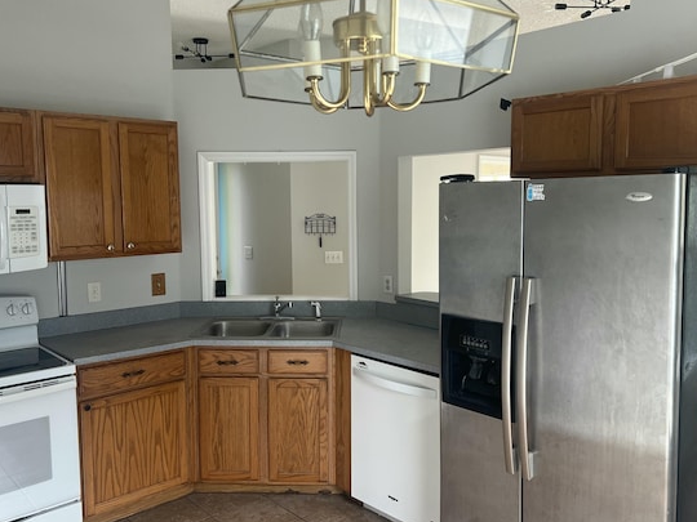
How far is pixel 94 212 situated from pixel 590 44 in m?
2.53

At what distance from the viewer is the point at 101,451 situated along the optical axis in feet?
9.64

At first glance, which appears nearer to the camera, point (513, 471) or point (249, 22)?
point (249, 22)

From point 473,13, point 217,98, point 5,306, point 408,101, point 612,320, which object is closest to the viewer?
point 473,13

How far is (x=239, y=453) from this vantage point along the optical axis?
3306 millimetres

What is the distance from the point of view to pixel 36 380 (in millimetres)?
2638

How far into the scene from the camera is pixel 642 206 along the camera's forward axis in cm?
185

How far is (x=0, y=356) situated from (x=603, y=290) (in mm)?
2652

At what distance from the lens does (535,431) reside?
7.09 feet

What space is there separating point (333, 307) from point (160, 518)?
5.10ft

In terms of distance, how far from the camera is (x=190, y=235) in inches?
151

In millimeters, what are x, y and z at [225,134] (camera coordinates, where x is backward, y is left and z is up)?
(-3805, 778, 798)

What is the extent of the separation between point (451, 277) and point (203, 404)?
5.47 ft

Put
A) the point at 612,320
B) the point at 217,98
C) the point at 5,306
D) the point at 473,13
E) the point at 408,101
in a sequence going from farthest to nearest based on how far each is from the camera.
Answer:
the point at 217,98
the point at 5,306
the point at 612,320
the point at 408,101
the point at 473,13

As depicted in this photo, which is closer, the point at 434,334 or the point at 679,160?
the point at 679,160

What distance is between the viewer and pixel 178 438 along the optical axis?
325 cm

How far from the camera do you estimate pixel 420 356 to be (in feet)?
9.37

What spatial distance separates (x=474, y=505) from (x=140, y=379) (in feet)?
5.66

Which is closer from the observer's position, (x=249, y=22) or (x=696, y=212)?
(x=249, y=22)

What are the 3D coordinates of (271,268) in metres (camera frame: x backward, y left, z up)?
(-4.11, 0.52, -0.05)

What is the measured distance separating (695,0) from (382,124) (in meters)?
1.82

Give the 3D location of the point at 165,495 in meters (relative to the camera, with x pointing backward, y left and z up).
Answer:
(-3.26, 0.98, -1.27)

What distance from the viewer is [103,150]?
3.09 meters
